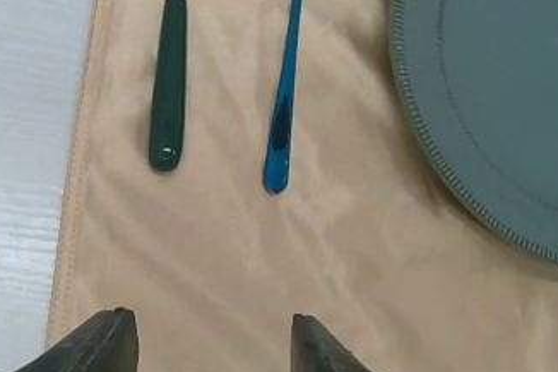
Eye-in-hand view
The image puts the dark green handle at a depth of 29.5 cm.
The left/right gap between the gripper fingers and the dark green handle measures 2.5 cm left.
